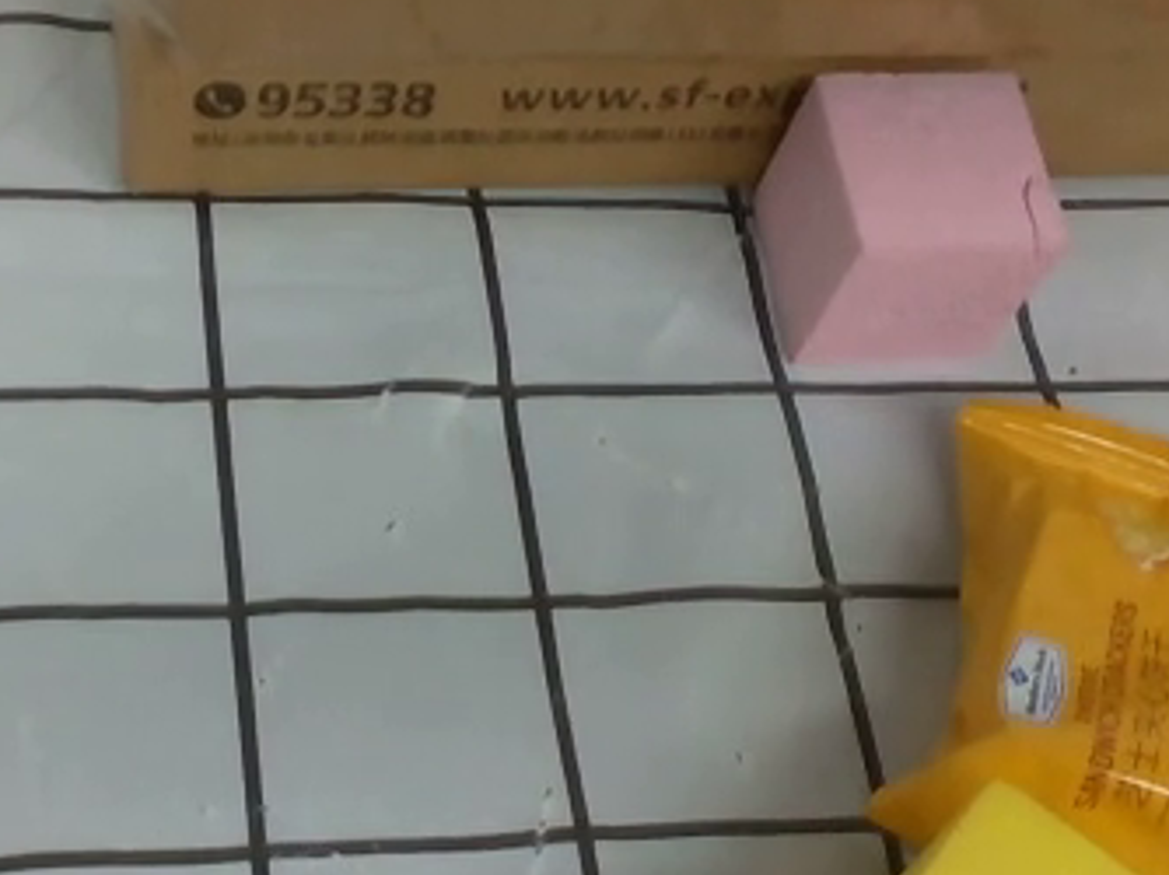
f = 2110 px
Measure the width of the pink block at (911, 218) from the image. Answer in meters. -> It's about 0.054 meters across.
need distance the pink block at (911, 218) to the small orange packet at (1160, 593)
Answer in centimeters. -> Looks like 7.5 centimeters.
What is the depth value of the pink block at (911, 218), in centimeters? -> It's roughly 35.6 centimeters from the lens.
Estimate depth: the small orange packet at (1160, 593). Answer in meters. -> Looks like 0.332 meters.
